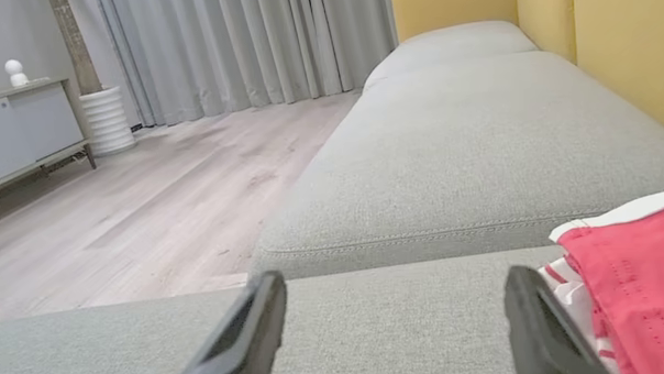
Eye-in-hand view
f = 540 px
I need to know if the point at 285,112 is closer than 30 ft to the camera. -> Yes
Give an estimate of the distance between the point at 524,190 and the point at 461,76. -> 2.3 ft
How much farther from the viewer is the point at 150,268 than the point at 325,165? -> 2.4 ft
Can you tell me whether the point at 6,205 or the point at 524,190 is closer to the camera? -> The point at 524,190
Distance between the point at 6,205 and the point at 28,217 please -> 1.3 ft
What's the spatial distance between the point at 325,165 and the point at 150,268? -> 3.0 ft
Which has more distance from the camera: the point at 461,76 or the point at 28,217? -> The point at 28,217
